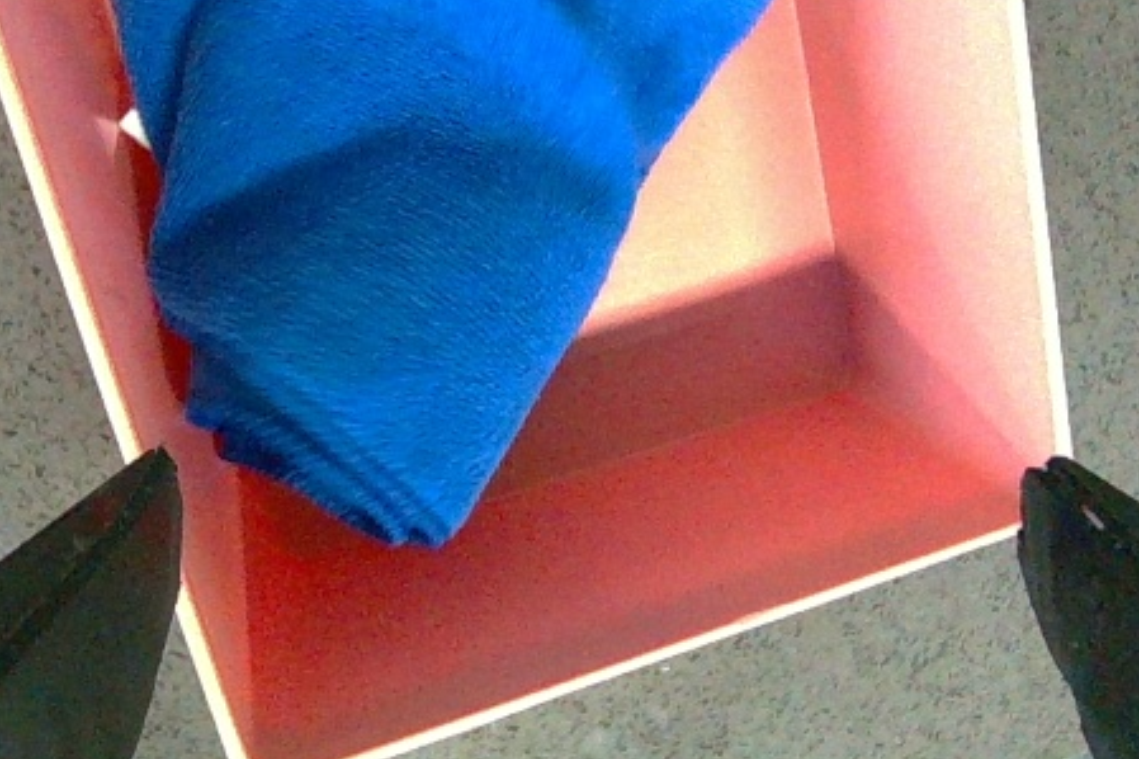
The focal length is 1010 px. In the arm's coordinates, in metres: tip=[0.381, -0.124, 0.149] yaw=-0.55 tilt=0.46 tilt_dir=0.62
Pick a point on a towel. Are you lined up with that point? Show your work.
Towel: pixel (452, 69)
Going straight down, the gripper lands at: (418, 291)
Gap right in the picture ≈ 0.009 m
Gap up in the picture ≈ 0.052 m
Picture right, in the arm's axes = (cos(yaw), sin(yaw)) = (cos(-0.55), sin(-0.55)) = (0.853, -0.523)
Picture up, in the arm's axes = (-sin(yaw), cos(yaw)) = (0.523, 0.853)
Move = gap right · picture right + gap up · picture up = 0.009 · (0.853, -0.523) + 0.052 · (0.523, 0.853) = (0.035, 0.040) m
Goal = tip + move = (0.381, -0.124) + (0.035, 0.040) = (0.416, -0.084) m
Distance to move = √(0.035² + 0.040²) = 0.053 m
Lined up (within 0.02 m)? 0.053 ≥ 0.02, so no
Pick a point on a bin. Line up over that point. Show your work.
Bin: pixel (932, 402)
Going straight down, the gripper lands at: (418, 291)
Gap right in the picture ≈ 0.170 m
Gap up in the picture ≈ -0.045 m
Picture right, in the arm's axes = (cos(yaw), sin(yaw)) = (cos(-0.55), sin(-0.55)) = (0.853, -0.523)
Picture up, in the arm's axes = (-sin(yaw), cos(yaw)) = (0.523, 0.853)
Move = gap right · picture right + gap up · picture up = 0.170 · (0.853, -0.523) + (-0.045) · (0.523, 0.853) = (0.121, -0.127) m
Goal = tip + move = (0.381, -0.124) + (0.121, -0.127) = (0.502, -0.251) m
Distance to move = √(0.121² + (-0.127)²) = 0.175 m
Lined up already (within 0.02 m)? 0.175 ≥ 0.02, so no
